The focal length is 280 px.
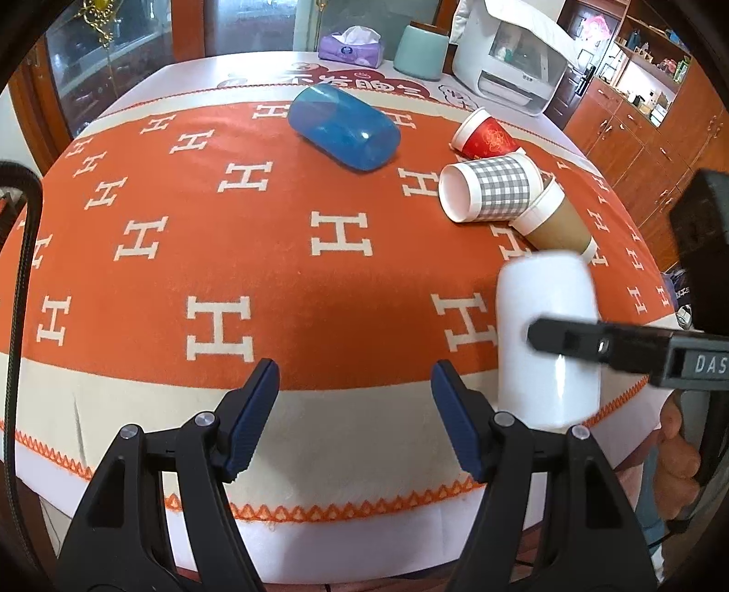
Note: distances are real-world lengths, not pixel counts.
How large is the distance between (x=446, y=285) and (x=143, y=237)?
10.16 inches

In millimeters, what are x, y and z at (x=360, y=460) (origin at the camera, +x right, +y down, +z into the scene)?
(-2, 96, 145)

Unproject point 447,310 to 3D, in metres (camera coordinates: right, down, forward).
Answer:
(0.062, 0.011, 0.205)

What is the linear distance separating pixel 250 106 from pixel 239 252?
0.873ft

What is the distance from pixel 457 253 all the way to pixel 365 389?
14.1 centimetres

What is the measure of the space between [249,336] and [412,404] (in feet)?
0.37

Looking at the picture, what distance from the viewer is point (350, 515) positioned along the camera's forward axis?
127 mm

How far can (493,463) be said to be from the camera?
0.207 ft

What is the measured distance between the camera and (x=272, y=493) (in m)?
0.12

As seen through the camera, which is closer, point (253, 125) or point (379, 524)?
point (379, 524)

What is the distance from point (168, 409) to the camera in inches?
5.22

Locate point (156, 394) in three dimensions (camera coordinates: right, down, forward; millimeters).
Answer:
(-131, 64, 135)

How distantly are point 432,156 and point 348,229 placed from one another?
17.0cm

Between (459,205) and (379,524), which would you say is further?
(459,205)

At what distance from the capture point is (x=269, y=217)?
21.5 cm

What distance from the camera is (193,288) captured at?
6.84 inches

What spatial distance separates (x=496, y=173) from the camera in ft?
0.69

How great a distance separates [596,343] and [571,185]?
0.46m

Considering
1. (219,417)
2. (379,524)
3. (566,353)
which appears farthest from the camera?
(379,524)

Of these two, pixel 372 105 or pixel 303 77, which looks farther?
pixel 303 77

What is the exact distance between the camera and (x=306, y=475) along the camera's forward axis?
5.30 inches

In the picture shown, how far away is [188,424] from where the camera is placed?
6.9 centimetres

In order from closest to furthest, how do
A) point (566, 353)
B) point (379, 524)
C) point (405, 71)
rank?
1. point (566, 353)
2. point (379, 524)
3. point (405, 71)
